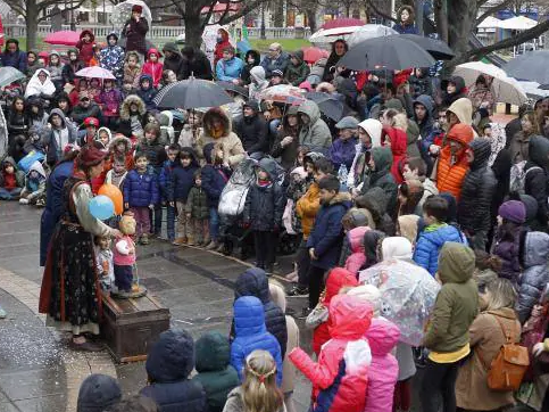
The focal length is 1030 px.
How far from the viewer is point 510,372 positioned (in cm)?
811

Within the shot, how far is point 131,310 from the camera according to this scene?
962 cm

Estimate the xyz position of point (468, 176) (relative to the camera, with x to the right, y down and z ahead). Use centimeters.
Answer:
(212, -31, 1123)

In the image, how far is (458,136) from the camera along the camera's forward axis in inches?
447

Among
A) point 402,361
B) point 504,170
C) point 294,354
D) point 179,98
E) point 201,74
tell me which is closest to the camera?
point 294,354

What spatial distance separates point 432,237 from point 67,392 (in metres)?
3.45

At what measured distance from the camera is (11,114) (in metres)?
18.0

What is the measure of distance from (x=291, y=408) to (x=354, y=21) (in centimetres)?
1591

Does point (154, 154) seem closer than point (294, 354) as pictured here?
No

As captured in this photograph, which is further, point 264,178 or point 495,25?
point 495,25

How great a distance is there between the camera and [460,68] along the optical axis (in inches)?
623

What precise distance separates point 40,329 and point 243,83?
389 inches

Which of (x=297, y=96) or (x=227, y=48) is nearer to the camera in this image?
(x=297, y=96)

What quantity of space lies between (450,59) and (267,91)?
488 cm

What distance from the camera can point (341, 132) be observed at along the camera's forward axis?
13.0 m

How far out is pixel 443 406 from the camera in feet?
26.0

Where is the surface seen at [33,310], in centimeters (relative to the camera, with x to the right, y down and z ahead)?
(-256, 111, 1093)

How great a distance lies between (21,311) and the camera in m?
10.9

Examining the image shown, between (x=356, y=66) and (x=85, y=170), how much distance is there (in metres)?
5.93

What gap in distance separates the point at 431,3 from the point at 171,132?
7.16 metres

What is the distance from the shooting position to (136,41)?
68.0ft

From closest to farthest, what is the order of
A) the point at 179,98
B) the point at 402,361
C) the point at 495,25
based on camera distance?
the point at 402,361 → the point at 179,98 → the point at 495,25

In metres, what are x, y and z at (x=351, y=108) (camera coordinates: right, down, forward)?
(1.17, -1.48, 15.70)
